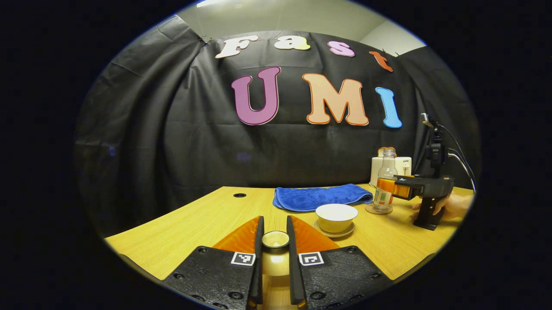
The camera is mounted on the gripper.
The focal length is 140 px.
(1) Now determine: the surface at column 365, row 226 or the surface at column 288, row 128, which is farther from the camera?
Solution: Checking the surface at column 365, row 226 against the surface at column 288, row 128, the farther from the camera turns out to be the surface at column 288, row 128.
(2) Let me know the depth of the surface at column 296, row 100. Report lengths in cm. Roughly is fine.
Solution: From where the picture was taken, the surface at column 296, row 100 is about 60 centimeters away.
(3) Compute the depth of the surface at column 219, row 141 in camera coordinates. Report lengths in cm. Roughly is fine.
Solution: The surface at column 219, row 141 is at a depth of 65 centimeters.
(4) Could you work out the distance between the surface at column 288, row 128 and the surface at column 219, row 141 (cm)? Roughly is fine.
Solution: The 3D distance between the surface at column 288, row 128 and the surface at column 219, row 141 comes to 35 centimeters.
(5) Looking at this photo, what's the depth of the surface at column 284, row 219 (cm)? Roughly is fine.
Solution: The range from the camera to the surface at column 284, row 219 is 32 centimeters.
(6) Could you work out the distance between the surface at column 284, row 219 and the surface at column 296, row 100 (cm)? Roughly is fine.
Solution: The segment joining the surface at column 284, row 219 and the surface at column 296, row 100 has a length of 57 centimeters.
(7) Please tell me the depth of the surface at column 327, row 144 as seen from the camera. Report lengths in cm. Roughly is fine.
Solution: The distance from the camera to the surface at column 327, row 144 is 62 centimeters.
